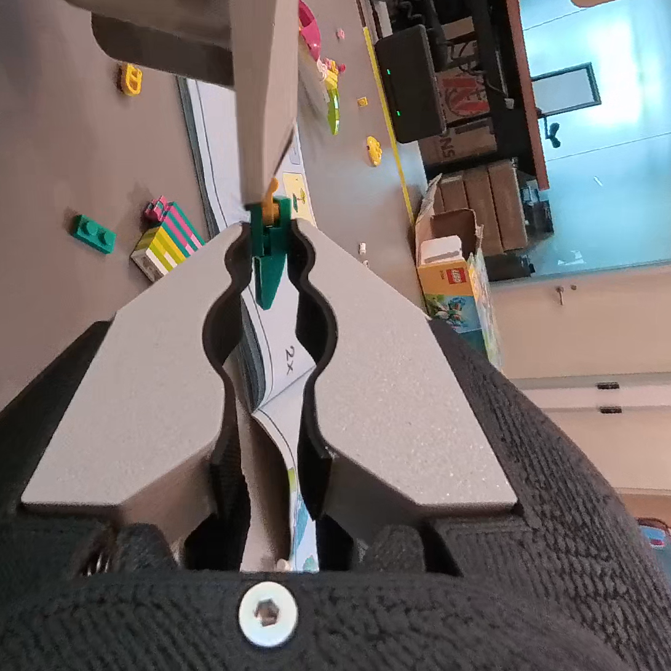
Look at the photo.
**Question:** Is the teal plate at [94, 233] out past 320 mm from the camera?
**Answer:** nope

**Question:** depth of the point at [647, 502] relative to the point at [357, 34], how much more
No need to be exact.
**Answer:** 2958 mm

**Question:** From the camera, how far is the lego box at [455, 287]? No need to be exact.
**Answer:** 629 mm

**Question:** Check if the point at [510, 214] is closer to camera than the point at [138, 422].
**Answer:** nope

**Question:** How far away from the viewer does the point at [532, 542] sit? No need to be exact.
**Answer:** 68 mm

